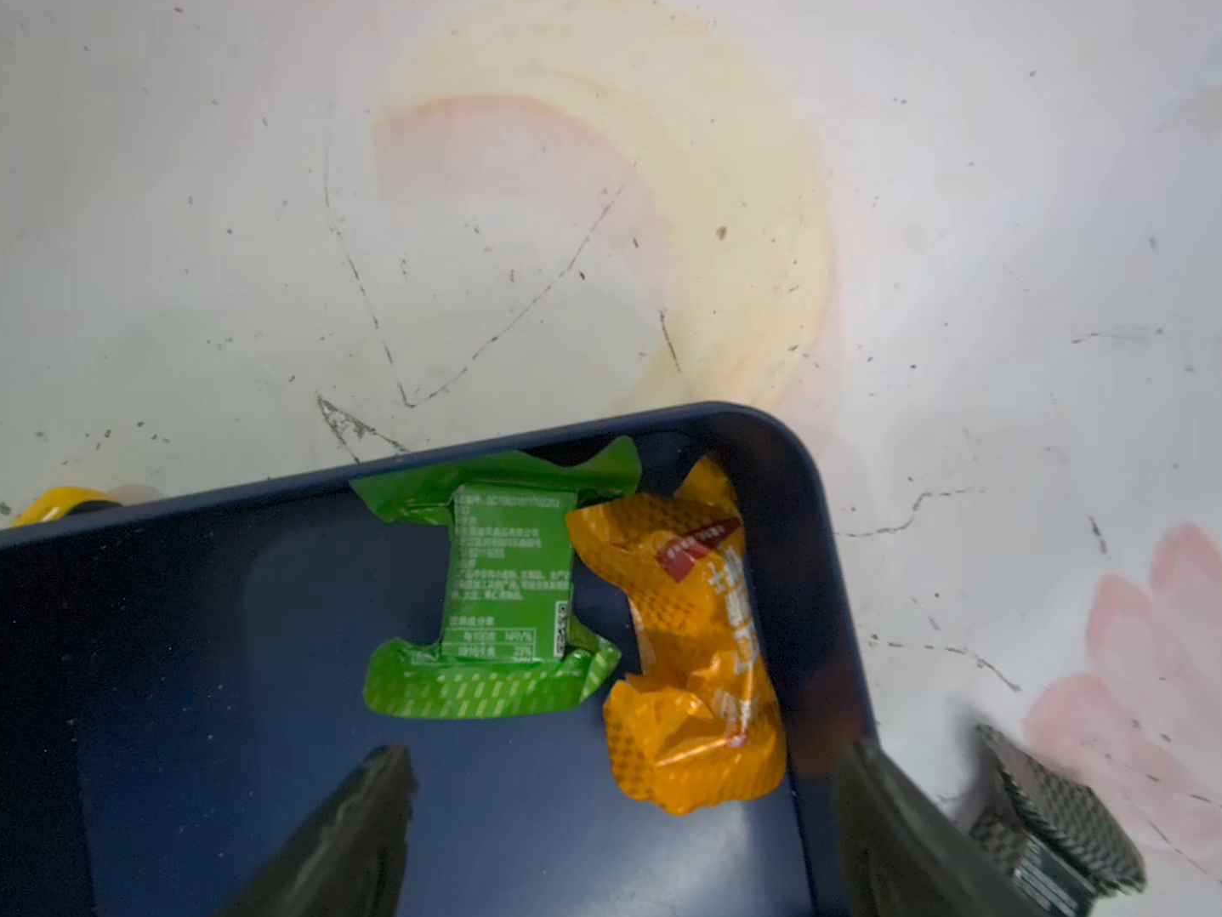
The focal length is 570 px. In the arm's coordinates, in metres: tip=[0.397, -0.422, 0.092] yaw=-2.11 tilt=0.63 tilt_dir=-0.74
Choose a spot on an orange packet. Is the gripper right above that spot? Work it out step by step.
Orange packet: at (693, 655)
Going straight down, the gripper lands at: (593, 689)
Offset right in the picture ≈ 0.025 m
Offset up in the picture ≈ 0.008 m
Picture right, in the arm's axes = (cos(yaw), sin(yaw)) = (cos(-2.11), sin(-2.11)) = (-0.513, -0.858)
Picture up, in the arm's axes = (-sin(yaw), cos(yaw)) = (0.858, -0.513)
Move = offset right × picture right + offset up × picture up = 0.025 × (-0.513, -0.858) + 0.008 × (0.858, -0.513) = (-0.006, -0.026) m
Target = tip + move = (0.397, -0.422) + (-0.006, -0.026) = (0.391, -0.448) m
Length of the move = √((-0.006)² + (-0.026)²) = 0.027 m
Lined up (within 0.02 m)? 0.027 ≥ 0.02, so no
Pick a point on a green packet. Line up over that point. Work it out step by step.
Green packet: at (503, 592)
Going straight down, the gripper lands at: (593, 689)
Offset right in the picture ≈ -0.024 m
Offset up in the picture ≈ 0.024 m
Picture right, in the arm's axes = (cos(yaw), sin(yaw)) = (cos(-2.11), sin(-2.11)) = (-0.513, -0.858)
Picture up, in the arm's axes = (-sin(yaw), cos(yaw)) = (0.858, -0.513)
Move = offset right × picture right + offset up × picture up = -0.024 × (-0.513, -0.858) + 0.024 × (0.858, -0.513) = (0.033, 0.008) m
Target = tip + move = (0.397, -0.422) + (0.033, 0.008) = (0.430, -0.414) m
Length of the move = √(0.033² + 0.008²) = 0.034 m
Lined up before moving (within 0.02 m)? 0.034 ≥ 0.02, so no
